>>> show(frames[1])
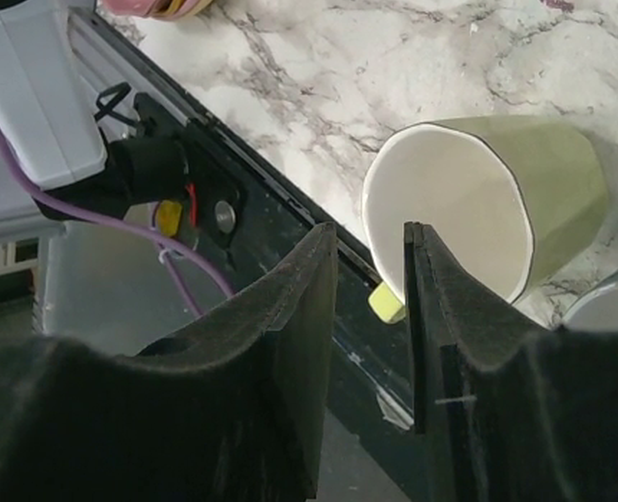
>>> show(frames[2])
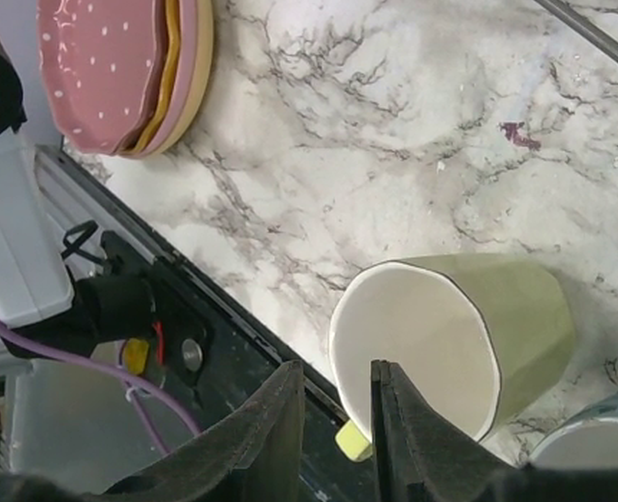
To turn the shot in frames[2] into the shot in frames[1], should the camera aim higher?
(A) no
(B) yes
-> A
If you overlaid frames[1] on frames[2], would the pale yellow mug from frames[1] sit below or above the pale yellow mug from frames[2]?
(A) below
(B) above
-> B
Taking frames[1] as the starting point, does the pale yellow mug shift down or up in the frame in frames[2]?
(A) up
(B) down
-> B
